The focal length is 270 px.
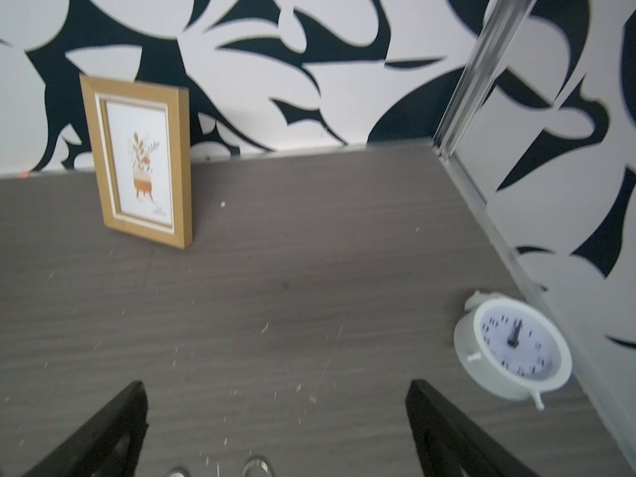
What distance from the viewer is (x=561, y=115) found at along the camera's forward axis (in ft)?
1.291

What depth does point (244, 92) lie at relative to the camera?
1.484 feet

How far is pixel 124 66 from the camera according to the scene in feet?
1.269

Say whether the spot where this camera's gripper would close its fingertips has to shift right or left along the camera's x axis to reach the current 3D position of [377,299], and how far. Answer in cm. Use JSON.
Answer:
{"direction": "right", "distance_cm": 8.7}

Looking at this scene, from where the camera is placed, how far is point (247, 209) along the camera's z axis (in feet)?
1.388

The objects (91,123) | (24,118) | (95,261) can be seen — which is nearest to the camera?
(91,123)

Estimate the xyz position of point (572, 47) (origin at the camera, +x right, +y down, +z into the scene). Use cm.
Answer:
(30.4, -21.7, 37.8)

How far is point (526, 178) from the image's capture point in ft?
1.460

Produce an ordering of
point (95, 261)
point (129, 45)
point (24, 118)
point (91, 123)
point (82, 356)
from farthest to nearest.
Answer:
point (24, 118)
point (129, 45)
point (95, 261)
point (91, 123)
point (82, 356)

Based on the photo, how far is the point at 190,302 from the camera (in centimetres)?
32.7

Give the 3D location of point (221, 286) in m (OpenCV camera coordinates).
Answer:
(-0.131, 0.060, 0.344)

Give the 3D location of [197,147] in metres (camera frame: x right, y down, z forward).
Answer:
(-0.242, -0.169, 0.504)

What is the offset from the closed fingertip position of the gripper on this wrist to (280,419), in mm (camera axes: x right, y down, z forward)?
(-25, 122, 177)

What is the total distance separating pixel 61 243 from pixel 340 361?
43.7 cm

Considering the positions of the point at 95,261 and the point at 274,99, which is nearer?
the point at 95,261

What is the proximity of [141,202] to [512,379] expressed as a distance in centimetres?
47.5

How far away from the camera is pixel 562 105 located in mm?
393

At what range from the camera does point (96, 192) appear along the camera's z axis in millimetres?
419

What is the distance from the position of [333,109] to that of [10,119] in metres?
0.576

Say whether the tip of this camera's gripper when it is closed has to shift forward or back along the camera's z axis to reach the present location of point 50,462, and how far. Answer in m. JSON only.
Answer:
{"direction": "back", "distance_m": 0.040}

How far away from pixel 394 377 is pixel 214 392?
0.196 metres

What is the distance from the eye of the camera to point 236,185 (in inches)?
17.76

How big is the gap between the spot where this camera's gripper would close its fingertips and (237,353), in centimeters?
23.4

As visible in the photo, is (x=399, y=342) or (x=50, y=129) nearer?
(x=399, y=342)

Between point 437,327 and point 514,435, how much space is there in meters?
0.107

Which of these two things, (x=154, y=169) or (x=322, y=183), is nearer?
(x=154, y=169)

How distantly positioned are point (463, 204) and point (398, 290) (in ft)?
0.642
